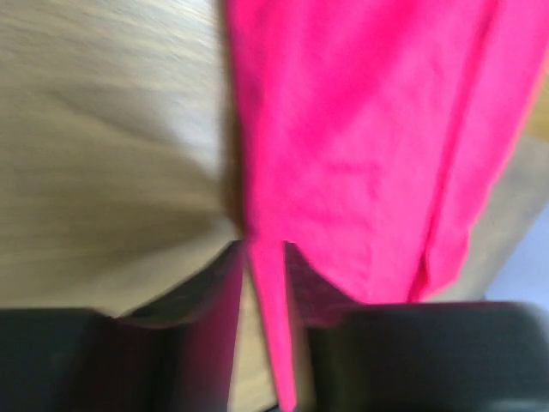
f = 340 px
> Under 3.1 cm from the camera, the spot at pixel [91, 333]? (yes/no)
no
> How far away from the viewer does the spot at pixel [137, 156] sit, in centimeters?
About 11.8 cm from the camera.
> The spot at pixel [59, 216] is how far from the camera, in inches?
I'd estimate 4.4 in.
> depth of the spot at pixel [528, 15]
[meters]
Approximately 0.223 m.
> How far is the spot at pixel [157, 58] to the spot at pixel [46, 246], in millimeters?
About 74 mm.
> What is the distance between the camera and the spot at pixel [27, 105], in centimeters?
Somewhere near 9.2 cm.
